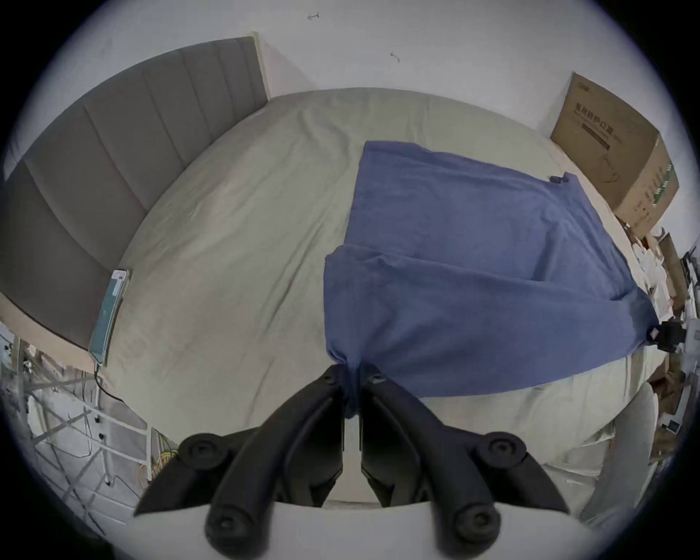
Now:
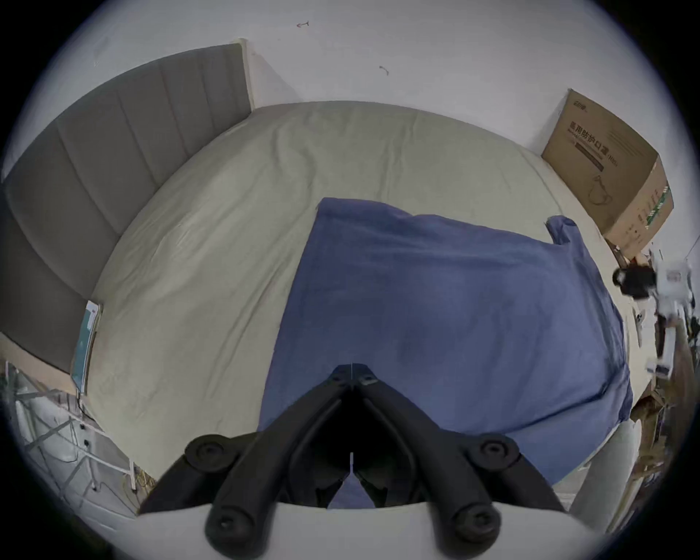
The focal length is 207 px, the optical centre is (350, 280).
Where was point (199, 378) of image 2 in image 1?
[247, 320]
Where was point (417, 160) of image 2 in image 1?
[438, 133]
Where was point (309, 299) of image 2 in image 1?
[363, 236]
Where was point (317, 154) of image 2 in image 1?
[345, 128]
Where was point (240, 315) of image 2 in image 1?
[294, 254]
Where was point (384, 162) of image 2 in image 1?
[409, 134]
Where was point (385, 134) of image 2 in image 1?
[405, 113]
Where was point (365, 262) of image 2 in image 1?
[410, 207]
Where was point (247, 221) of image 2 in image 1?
[289, 180]
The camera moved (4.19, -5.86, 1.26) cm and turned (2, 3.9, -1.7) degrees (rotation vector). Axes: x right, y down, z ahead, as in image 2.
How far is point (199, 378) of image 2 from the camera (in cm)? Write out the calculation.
In image 1: (247, 320)
Lens distortion: too large to triangulate
Estimated depth ≈ 15.8 cm
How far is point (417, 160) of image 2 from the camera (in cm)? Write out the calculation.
In image 1: (438, 133)
Lens distortion: too large to triangulate
Estimated depth ≈ 36.8 cm
